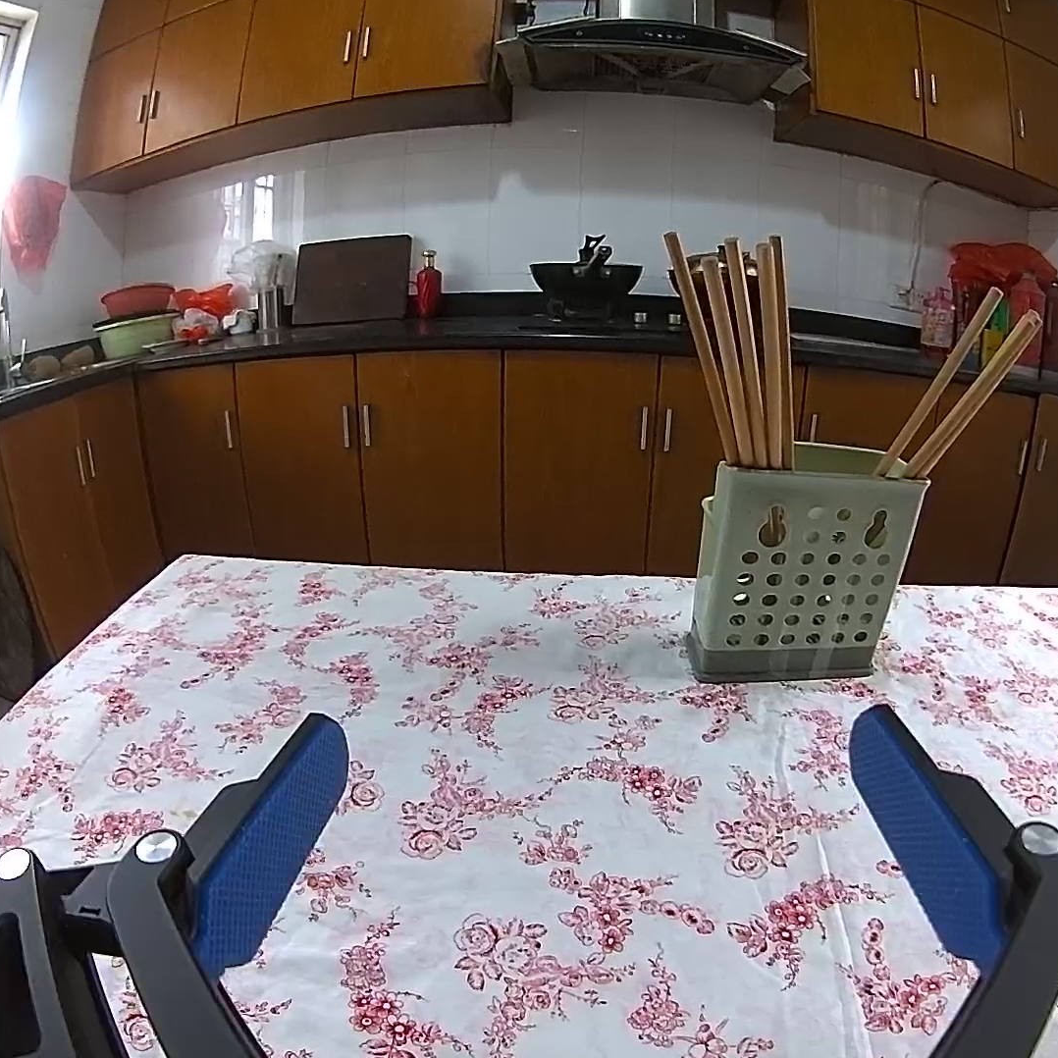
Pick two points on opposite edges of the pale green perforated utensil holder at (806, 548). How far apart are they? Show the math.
Physical size: about 15.3 cm
Opposite edges: (793, 679), (821, 444)
Size in the image = sqrt((821 - 793)^2 + (679 - 444)^2) = 237 px
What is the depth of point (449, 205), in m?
1.714
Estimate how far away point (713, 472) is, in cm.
150.6
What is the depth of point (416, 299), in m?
1.771
